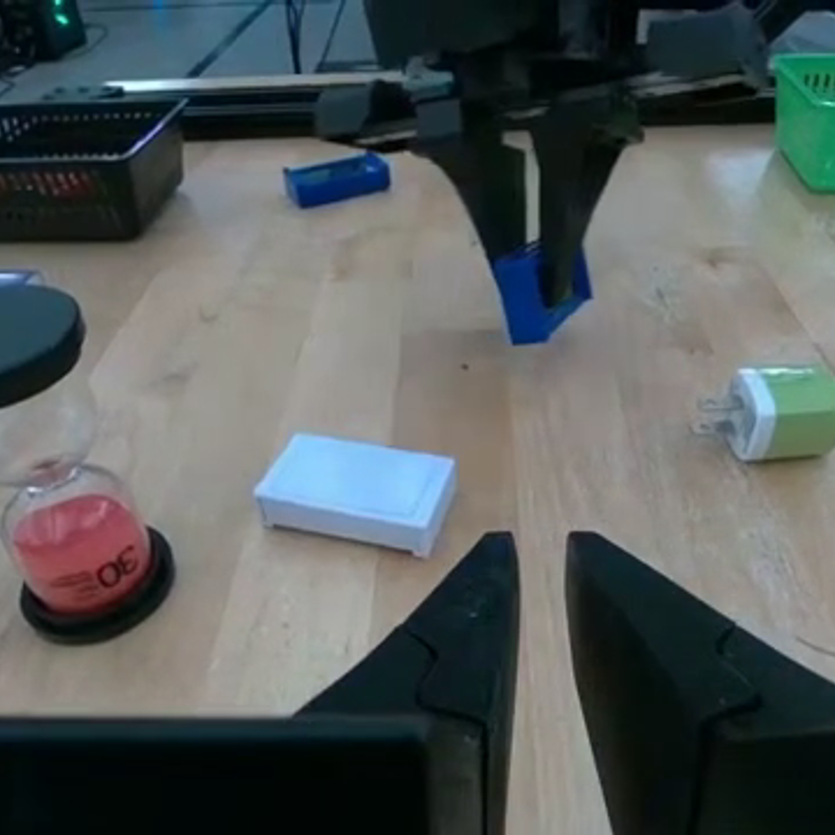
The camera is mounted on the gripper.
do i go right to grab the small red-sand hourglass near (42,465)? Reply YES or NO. NO.
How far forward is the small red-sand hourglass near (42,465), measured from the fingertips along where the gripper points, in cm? 8.6 cm.
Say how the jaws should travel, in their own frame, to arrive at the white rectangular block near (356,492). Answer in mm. Left: 47 mm; down: 51 mm; forward: 130 mm.
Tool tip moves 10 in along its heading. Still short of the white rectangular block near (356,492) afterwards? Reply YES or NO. NO.
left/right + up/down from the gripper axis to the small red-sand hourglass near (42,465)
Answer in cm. Left: 12.3 cm; down: 2.2 cm.
